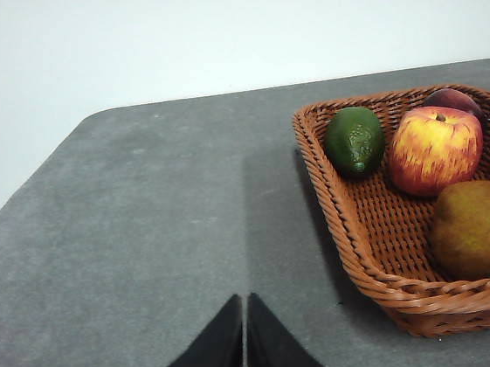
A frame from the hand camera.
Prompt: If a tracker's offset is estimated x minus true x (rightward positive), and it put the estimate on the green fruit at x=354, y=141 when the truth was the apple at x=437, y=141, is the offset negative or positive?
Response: Negative

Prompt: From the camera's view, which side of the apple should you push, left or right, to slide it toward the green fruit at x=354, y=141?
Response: Right

